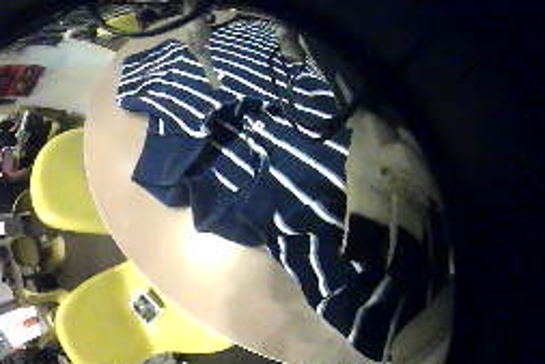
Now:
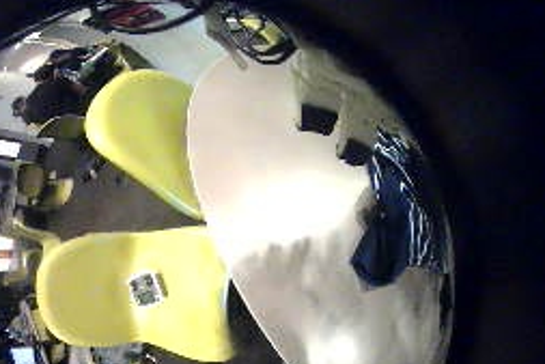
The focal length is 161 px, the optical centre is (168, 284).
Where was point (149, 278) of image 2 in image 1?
[144, 298]
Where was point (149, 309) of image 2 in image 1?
[155, 322]
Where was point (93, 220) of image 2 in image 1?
[93, 264]
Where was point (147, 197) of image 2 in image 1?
hidden
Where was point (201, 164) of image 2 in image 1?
[106, 210]
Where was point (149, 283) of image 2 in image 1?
[146, 301]
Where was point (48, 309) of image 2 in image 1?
[73, 351]
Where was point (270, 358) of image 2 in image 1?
hidden
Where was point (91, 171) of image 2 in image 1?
hidden
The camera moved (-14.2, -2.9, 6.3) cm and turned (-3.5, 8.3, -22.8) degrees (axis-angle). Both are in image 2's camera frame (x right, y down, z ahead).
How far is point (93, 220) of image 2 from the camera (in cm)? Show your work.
In image 1: (93, 264)
Lens distortion: too large to triangulate
Depth ≈ 161.6 cm
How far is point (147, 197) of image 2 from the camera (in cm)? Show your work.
In image 1: hidden, so can't triangulate
Depth ≈ 120.9 cm
